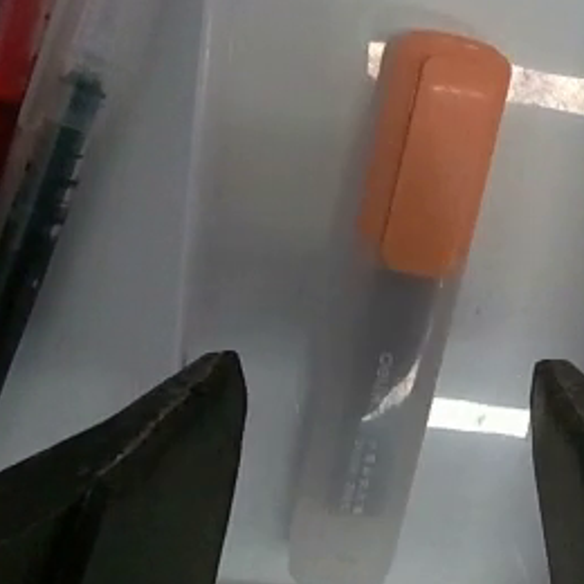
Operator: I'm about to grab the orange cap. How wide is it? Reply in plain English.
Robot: Side to side, the width of the orange cap is about 0.022 metres.
